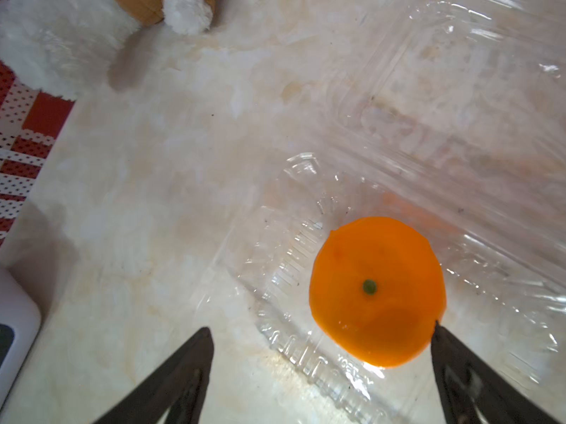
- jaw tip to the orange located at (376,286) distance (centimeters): 4.0
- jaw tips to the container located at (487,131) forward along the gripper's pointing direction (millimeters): 108
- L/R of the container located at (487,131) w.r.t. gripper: right
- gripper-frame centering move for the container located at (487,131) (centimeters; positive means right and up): [11.6, 5.9]
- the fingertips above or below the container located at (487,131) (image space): below
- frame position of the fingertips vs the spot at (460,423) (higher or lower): higher
